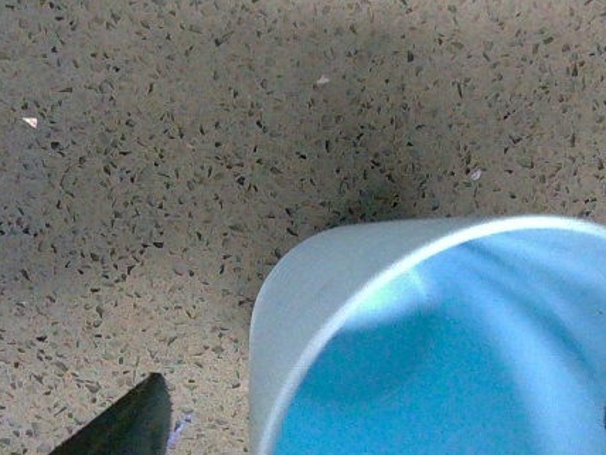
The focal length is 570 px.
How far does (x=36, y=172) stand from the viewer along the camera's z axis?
15.9 centimetres

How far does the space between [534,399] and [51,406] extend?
129mm

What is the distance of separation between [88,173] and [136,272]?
30 millimetres

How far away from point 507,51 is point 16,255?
0.151 meters

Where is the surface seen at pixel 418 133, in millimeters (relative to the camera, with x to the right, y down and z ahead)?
(33, -27, 165)

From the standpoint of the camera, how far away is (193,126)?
16.1 cm

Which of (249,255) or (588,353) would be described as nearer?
(588,353)

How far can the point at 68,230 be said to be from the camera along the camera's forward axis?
159 mm

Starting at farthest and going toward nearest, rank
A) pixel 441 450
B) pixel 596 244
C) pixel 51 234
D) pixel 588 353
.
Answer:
pixel 51 234 → pixel 441 450 → pixel 588 353 → pixel 596 244

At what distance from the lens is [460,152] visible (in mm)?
165

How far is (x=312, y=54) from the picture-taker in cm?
16.3

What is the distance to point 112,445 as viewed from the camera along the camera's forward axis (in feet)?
0.259

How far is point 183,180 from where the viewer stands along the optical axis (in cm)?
16.1

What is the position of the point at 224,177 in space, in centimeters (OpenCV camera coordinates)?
(-2.2, -1.4, 16.2)

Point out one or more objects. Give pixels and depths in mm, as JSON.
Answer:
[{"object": "cup", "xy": [476, 427], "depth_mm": 133}]

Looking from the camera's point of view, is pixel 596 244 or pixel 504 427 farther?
pixel 504 427

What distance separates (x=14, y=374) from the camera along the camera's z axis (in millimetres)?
158

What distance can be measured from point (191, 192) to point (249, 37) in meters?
0.046
